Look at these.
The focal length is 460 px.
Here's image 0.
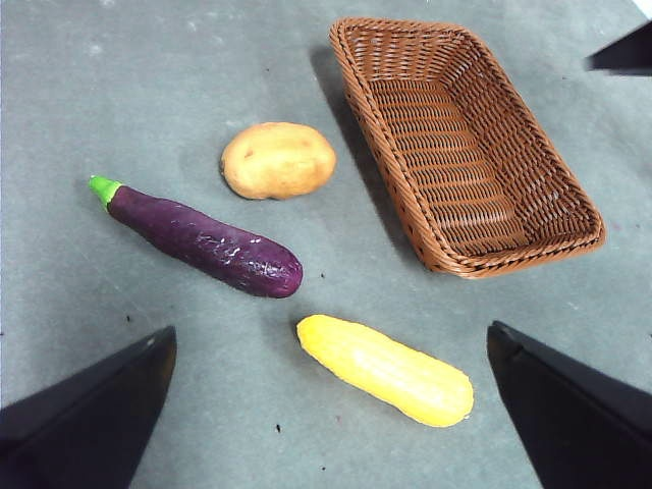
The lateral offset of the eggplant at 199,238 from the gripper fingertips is 0.09 metres to the left.
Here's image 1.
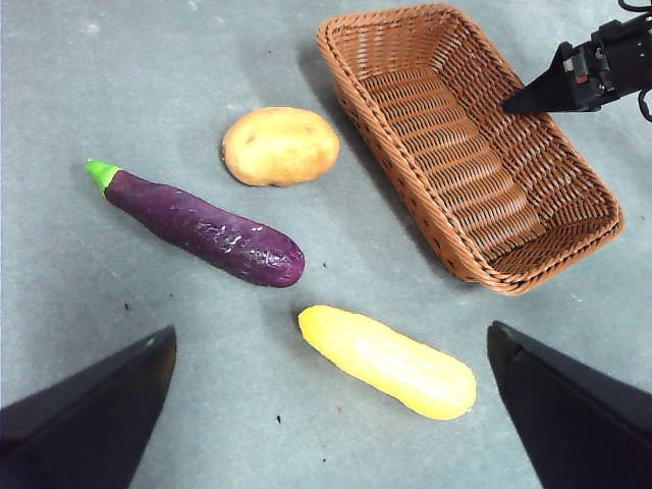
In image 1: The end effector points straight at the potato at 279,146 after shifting 0.04 metres to the left and 0.02 metres up.
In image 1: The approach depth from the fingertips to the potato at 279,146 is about 0.24 metres.
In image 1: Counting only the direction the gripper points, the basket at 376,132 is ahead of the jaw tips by 0.28 metres.
